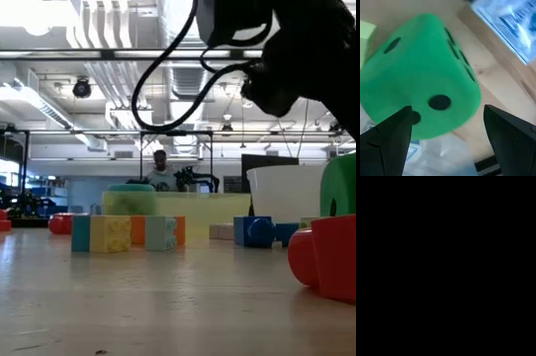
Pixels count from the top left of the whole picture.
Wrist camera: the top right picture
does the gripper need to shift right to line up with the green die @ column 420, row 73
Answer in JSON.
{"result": false}
